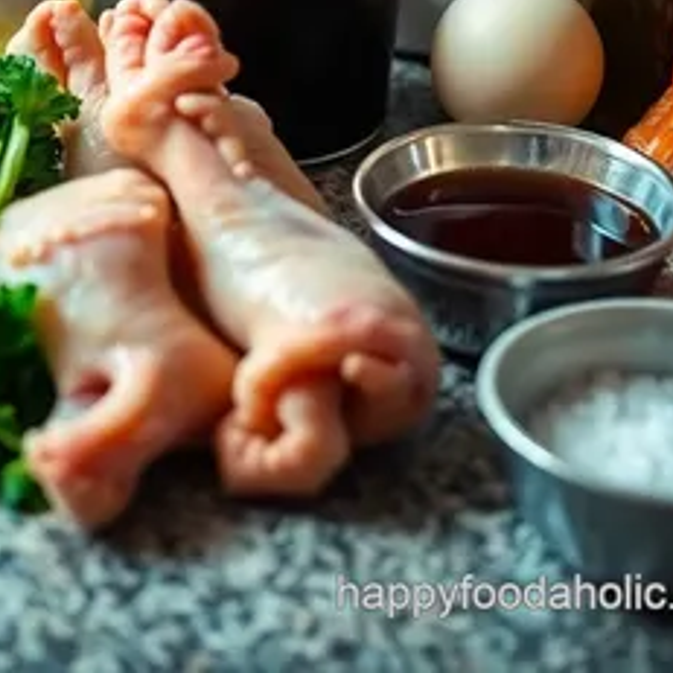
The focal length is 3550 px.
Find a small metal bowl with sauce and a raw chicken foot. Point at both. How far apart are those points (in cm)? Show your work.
Small metal bowl with sauce: pixel (517, 222), depth: about 113.6 cm
Raw chicken foot: pixel (266, 269), depth: about 106.4 cm
Difference across the image: about 8.0 cm
Depth difference = 113.6 - 106.4 = 7.2 cm
Straight-line distance = sqrt(difference across the image^2 + depth difference^2) = sqrt(8.0^2 + 7.2^2) = 10.8 cm
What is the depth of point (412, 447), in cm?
107.3
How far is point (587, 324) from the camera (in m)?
1.072
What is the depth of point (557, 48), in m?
1.212
